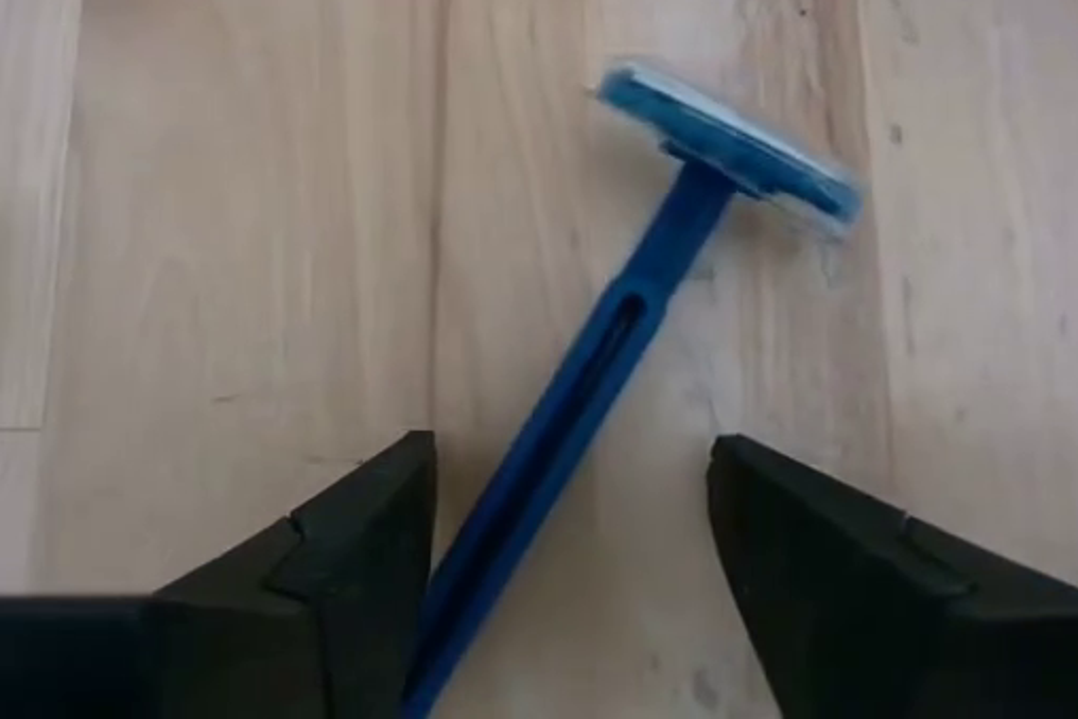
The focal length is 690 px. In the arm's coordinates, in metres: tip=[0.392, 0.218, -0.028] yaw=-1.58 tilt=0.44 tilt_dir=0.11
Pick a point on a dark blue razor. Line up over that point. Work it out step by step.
Dark blue razor: at (627, 359)
Spot straight below the gripper: (568, 456)
Gap right in the image ≈ 0.010 m
Gap up in the image ≈ 0.016 m
Image right, in the arm's axes = (cos(yaw), sin(yaw)) = (cos(-1.58), sin(-1.58)) = (-0.009, -1.000)
Image up, in the arm's axes = (-sin(yaw), cos(yaw)) = (1.000, -0.009)
Move = gap right * image right + gap up * image up = 0.010 * (-0.009, -1.000) + 0.016 * (1.000, -0.009) = (0.016, -0.010) m
Target = tip + move = (0.392, 0.218) + (0.016, -0.010) = (0.408, 0.208) m
Distance to move = sqrt(0.016^2 + (-0.010)^2) = 0.019 m
Lined up already (within 0.02 m)? 0.019 < 0.02, so yes
